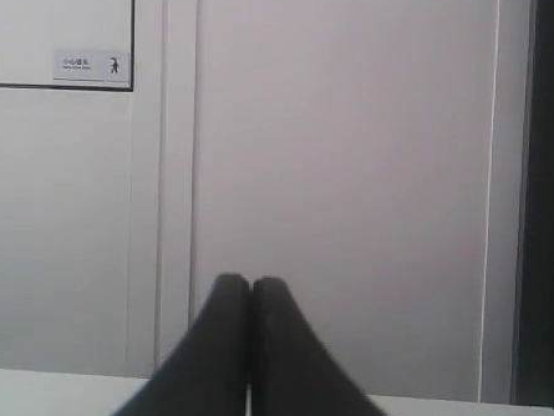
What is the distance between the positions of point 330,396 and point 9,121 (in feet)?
3.665

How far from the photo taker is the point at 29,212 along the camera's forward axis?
3.495 ft

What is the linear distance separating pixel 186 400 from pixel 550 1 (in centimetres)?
99.0

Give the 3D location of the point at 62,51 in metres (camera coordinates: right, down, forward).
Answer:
(-0.379, -0.276, 1.058)

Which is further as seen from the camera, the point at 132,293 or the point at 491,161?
the point at 132,293

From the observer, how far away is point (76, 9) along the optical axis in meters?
1.053

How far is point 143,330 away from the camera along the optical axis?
3.448ft

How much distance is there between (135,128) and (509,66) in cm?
60.9

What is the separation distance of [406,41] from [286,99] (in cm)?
21.3

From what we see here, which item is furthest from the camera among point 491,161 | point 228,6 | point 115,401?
point 228,6

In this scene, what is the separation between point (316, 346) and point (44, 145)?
1.066 meters

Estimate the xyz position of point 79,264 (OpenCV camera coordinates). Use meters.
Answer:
(-0.340, 0.097, 1.054)

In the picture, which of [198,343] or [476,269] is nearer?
[198,343]

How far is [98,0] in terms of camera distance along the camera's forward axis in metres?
1.049

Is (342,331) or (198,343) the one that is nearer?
(198,343)

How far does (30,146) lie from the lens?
41.82 inches

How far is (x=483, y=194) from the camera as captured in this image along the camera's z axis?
95.6 centimetres

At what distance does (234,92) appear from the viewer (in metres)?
1.016

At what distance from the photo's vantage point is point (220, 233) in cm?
101.9

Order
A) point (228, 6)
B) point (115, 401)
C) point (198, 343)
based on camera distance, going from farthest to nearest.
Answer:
point (228, 6), point (115, 401), point (198, 343)

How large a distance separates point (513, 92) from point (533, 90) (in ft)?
0.115

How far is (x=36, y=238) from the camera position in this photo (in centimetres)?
106.4

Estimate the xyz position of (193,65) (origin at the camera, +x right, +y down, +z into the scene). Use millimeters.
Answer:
(-141, -241, 1020)
